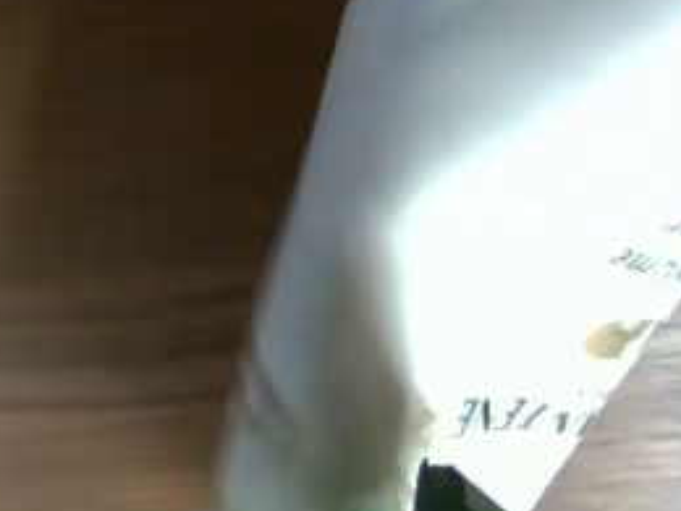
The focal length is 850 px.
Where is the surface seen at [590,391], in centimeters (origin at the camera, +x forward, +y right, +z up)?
(14.4, 3.7, -2.1)

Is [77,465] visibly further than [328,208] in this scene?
Yes

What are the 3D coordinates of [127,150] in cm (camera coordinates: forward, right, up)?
(13.5, -3.5, 1.7)

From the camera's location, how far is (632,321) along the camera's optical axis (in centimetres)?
14.0

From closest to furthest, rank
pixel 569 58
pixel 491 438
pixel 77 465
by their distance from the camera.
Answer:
pixel 569 58 < pixel 491 438 < pixel 77 465

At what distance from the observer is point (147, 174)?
0.448 feet

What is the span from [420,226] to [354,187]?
0.01 m

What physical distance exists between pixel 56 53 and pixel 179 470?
0.08 metres

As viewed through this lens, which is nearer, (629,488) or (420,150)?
(420,150)

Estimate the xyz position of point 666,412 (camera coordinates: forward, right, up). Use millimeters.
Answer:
(160, 54, -26)

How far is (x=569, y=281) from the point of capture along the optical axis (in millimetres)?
132

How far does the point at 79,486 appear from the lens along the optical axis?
16.5 cm

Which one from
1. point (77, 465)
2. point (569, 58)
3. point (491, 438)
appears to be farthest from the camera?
point (77, 465)

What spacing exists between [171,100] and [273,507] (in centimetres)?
7.4

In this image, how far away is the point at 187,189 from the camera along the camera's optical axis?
0.453ft

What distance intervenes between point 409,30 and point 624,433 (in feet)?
0.28

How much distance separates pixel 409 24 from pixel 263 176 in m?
0.03

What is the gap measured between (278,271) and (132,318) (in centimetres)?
2.8

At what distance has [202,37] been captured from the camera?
127 mm

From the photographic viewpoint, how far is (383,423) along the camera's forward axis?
13.7 cm

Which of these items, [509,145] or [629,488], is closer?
[509,145]

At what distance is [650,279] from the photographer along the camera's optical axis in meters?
0.14

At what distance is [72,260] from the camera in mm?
143
